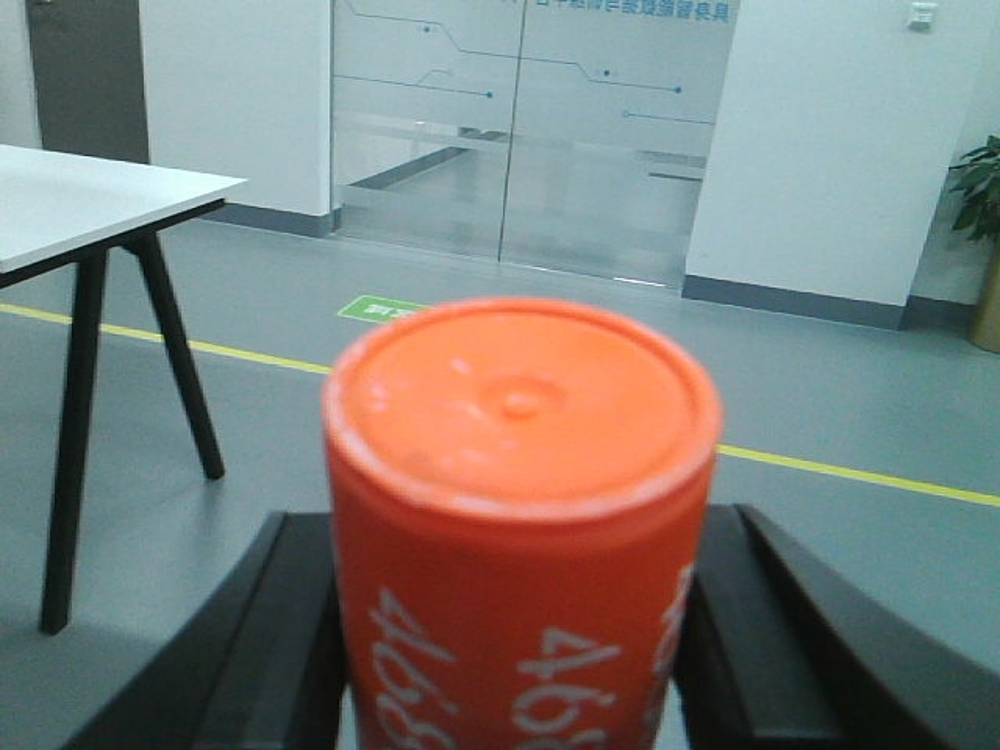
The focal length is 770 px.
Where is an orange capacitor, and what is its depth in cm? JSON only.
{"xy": [525, 516], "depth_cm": 7.0}
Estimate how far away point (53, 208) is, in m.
1.326
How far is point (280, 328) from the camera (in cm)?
272.1
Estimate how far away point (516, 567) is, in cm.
7.2
